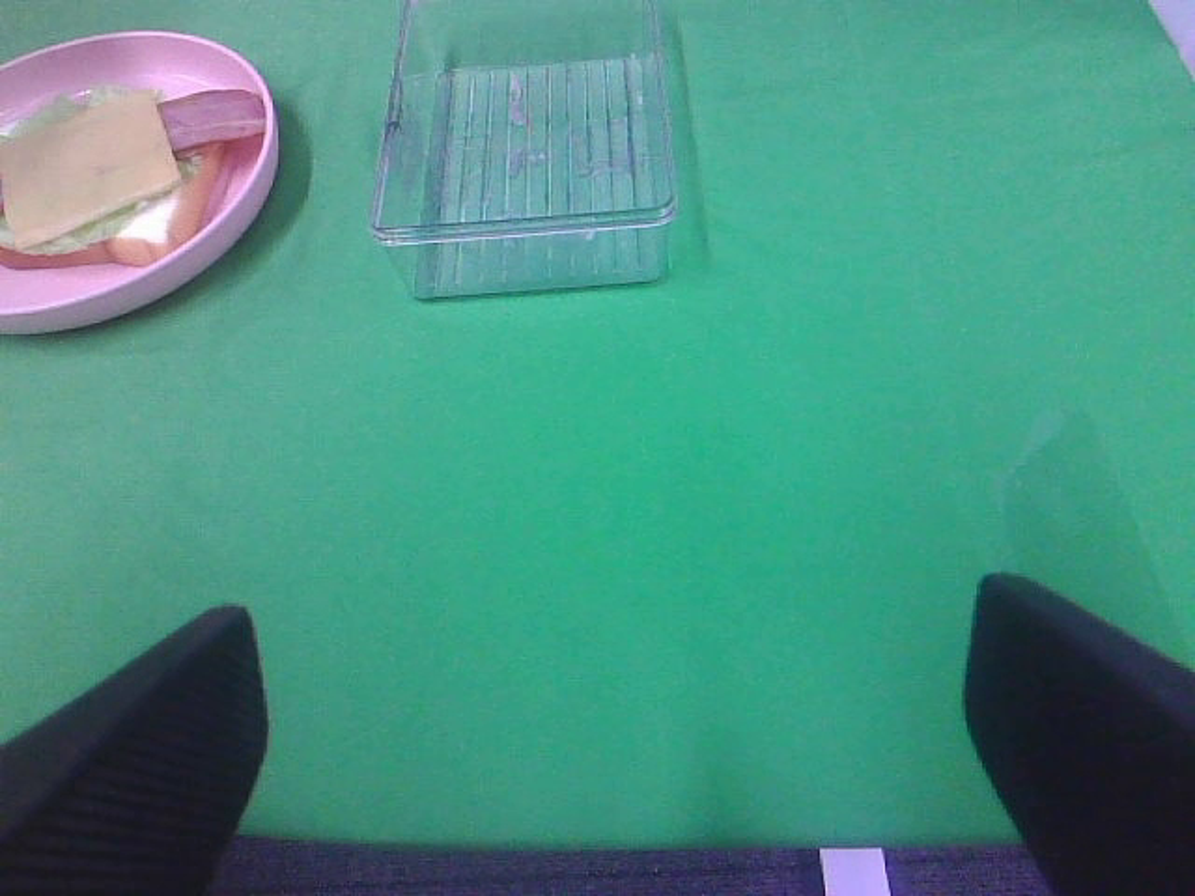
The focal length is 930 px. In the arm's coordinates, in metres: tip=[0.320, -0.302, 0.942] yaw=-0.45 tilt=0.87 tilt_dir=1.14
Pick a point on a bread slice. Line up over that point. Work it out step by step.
Bread slice: pixel (172, 219)
Where the gripper would land: (600, 824)
Error right in the image: about -0.204 m
Error up in the image: about 0.271 m
Image right, in the arm's axes = (cos(yaw), sin(yaw)) = (cos(-0.45), sin(-0.45)) = (0.900, -0.435)
Image up, in the arm's axes = (-sin(yaw), cos(yaw)) = (0.435, 0.900)
Move = error right * image right + error up * image up = -0.204 * (0.900, -0.435) + 0.271 * (0.435, 0.900) = (-0.066, 0.333) m
Target = tip + move = (0.320, -0.302) + (-0.066, 0.333) = (0.254, 0.031) m
Length of the move = sqrt((-0.066)^2 + 0.333^2) = 0.339 m
Lined up before moving (within 0.02 m)? 0.339 >= 0.02, so no
